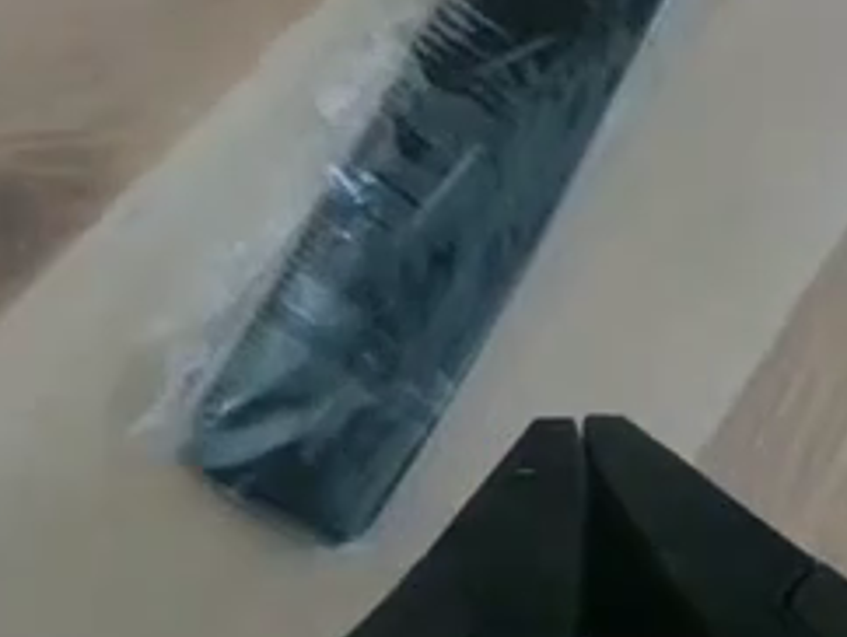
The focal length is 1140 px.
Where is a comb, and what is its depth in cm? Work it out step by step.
Location: (453, 232)
Edge pixels: (380, 104), (555, 206)
Apparent size = sqrt((555 - 380)^2 + (206 - 104)^2) = 203 px
True size ≈ 2.9 cm
Distance = focal length * true size / apparent size = 1140 * 2.9 / 203 = 16.3 cm
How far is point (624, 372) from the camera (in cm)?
16.7
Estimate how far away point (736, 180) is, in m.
0.181
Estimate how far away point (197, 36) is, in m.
0.142
